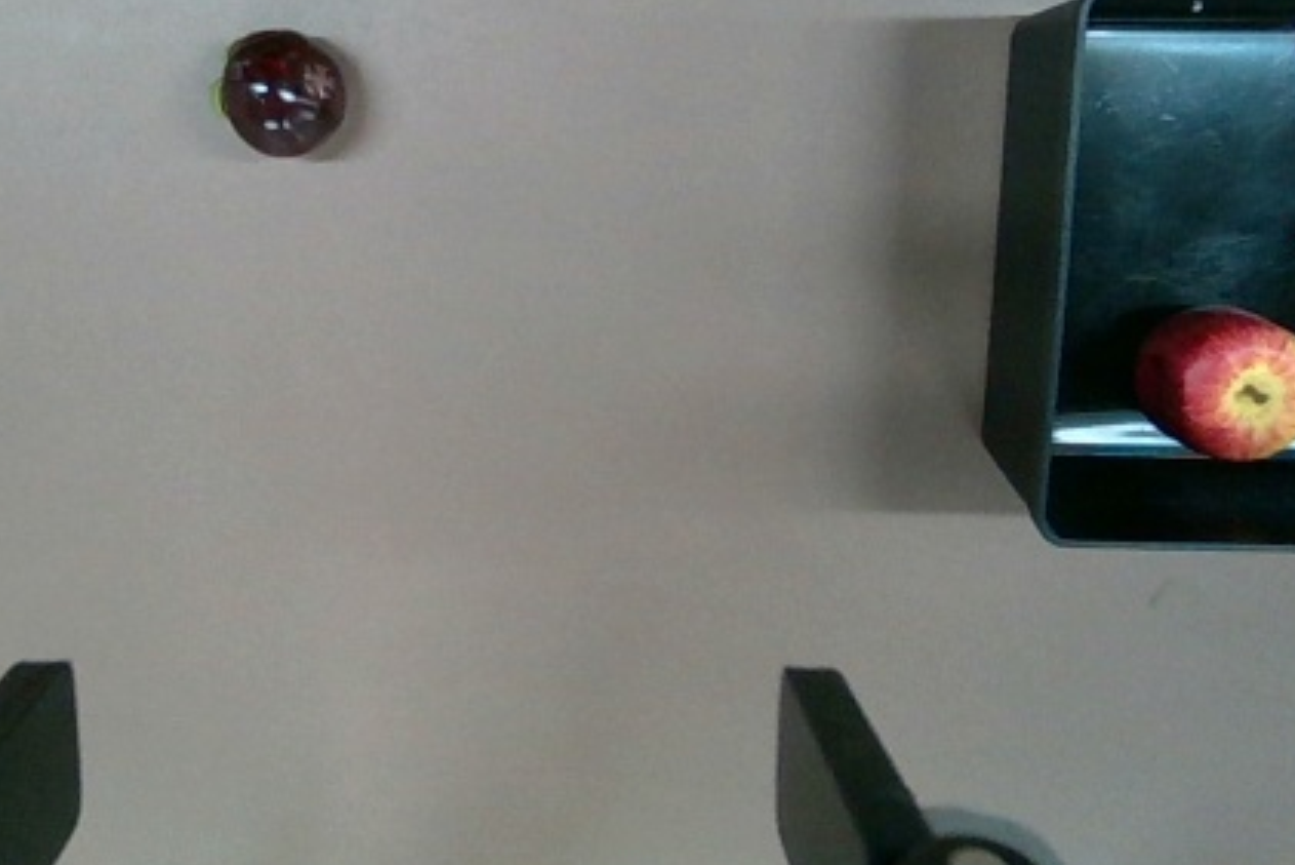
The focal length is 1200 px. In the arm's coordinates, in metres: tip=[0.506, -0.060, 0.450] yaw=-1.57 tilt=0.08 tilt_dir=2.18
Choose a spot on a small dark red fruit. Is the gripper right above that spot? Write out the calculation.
Small dark red fruit: pixel (284, 93)
Spot straight below the gripper: (539, 281)
Error right in the picture ≈ -0.117 m
Error up in the picture ≈ 0.097 m
Picture right, in the arm's axes = (cos(yaw), sin(yaw)) = (cos(-1.57), sin(-1.57)) = (0.001, -1.000)
Picture up, in the arm's axes = (-sin(yaw), cos(yaw)) = (1.000, 0.001)
Move = error right * picture right + error up * picture up = -0.117 * (0.001, -1.000) + 0.097 * (1.000, 0.001) = (0.097, 0.117) m
New position = tip + move = (0.506, -0.060) + (0.097, 0.117) = (0.603, 0.057) m
Length of the move = sqrt(0.097^2 + 0.117^2) = 0.152 m
Lined up (within 0.02 m)? 0.152 >= 0.02, so no
